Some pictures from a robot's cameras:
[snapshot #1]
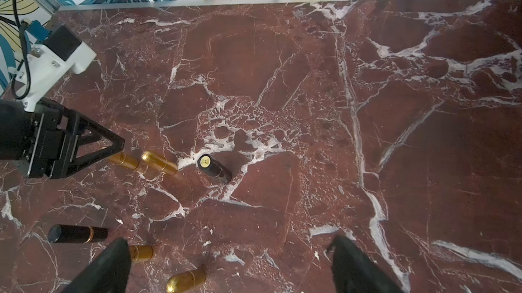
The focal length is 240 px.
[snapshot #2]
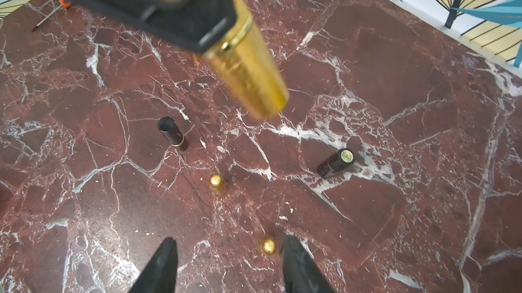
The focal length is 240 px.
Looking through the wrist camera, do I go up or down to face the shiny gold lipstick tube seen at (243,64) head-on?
up
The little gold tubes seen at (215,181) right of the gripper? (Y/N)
N
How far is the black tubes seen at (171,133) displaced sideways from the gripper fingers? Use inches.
left 2.7
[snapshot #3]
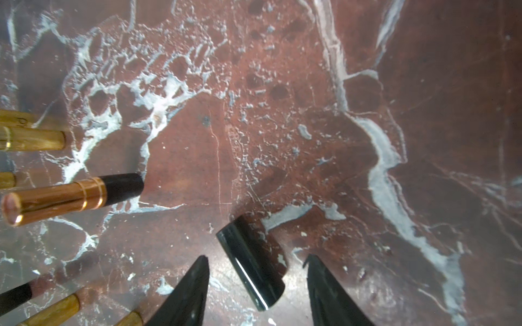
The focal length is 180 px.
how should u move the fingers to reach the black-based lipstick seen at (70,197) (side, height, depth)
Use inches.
left 4.3, then up 0.9, then forward 0.9
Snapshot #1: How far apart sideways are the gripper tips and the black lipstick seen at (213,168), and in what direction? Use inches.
left 0.7
